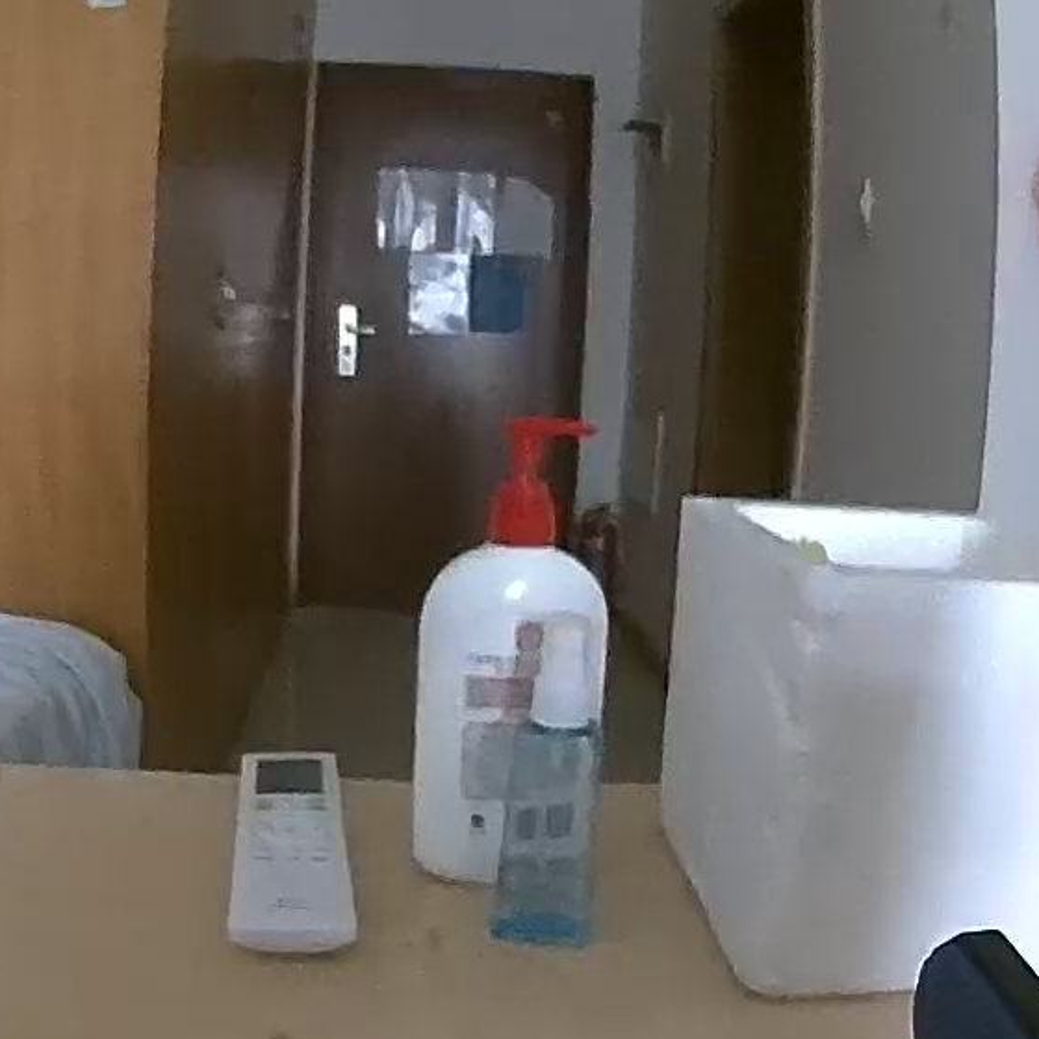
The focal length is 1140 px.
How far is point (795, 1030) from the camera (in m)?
0.38
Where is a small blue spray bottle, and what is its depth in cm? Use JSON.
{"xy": [546, 828], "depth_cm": 43.2}
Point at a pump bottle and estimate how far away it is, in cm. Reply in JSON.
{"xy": [507, 685], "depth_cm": 46.4}
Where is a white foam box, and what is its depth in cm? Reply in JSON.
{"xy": [926, 752], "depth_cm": 36.8}
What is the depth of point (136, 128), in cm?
156.0
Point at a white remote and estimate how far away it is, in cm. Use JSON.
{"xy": [294, 876], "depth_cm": 45.0}
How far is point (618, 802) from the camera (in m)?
0.58
